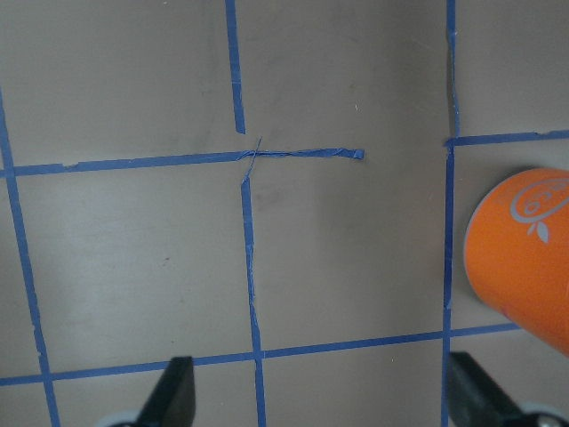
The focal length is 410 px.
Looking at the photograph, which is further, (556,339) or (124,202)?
(124,202)

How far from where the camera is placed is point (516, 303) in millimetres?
402

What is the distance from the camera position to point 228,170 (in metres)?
0.452

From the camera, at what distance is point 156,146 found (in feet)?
1.446

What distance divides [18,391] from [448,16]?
64.1cm

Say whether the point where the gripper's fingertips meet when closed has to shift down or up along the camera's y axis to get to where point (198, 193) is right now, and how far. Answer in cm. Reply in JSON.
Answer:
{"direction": "up", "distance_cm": 8.1}

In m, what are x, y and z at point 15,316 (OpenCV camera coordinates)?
(-0.299, 0.112, 0.455)

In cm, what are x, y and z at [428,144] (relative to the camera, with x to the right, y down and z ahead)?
(16.2, -8.0, 47.0)

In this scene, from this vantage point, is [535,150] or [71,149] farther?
[535,150]

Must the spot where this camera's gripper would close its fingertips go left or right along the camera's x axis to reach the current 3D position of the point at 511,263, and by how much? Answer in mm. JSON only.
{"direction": "right", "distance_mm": 208}

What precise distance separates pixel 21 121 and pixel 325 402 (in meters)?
0.467

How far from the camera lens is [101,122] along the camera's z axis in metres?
0.431

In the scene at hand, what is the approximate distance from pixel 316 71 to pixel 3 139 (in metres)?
0.335

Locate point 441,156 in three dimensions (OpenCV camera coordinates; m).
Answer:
(0.179, -0.068, 0.474)

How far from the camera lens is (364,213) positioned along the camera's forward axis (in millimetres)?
476

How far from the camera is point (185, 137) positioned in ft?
1.451

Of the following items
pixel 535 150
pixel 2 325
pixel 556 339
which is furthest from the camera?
pixel 535 150

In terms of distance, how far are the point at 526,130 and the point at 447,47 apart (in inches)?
5.34

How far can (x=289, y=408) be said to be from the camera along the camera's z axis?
50.6 centimetres

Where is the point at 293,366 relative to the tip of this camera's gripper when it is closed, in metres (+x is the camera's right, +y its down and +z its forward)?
(-0.002, 0.124, 0.337)

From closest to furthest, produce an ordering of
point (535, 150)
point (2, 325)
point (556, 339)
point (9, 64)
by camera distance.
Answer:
1. point (556, 339)
2. point (9, 64)
3. point (2, 325)
4. point (535, 150)

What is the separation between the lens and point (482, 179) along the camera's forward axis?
483mm

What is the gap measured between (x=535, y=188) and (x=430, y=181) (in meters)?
0.105

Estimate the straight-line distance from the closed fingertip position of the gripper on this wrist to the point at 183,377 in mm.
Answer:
54

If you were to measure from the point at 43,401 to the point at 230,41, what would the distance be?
0.457 metres

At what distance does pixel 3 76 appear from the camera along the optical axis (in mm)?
415

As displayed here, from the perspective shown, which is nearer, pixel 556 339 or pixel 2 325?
pixel 556 339
